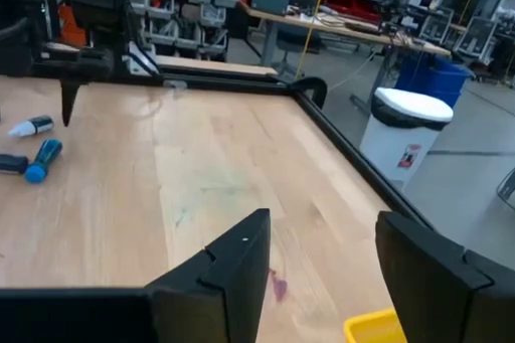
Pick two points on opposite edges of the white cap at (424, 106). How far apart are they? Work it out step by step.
Physical size ≈ 43.2 cm
Edge pixels: (377, 97), (451, 112)
Apparent size = √((451 - 377)² + (112 - 97)²) = 76 px
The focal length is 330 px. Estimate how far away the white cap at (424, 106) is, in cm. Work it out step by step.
Depth = focal length · physical size / apparent size = 330 · 43.2 / 76 = 187.6 cm
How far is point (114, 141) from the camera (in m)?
0.440
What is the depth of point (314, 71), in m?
3.703
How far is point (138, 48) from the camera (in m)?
0.628
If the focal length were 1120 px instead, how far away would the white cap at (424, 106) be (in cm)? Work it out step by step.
Depth = focal length · physical size / apparent size = 1120 · 43.2 / 76 = 636.6 cm
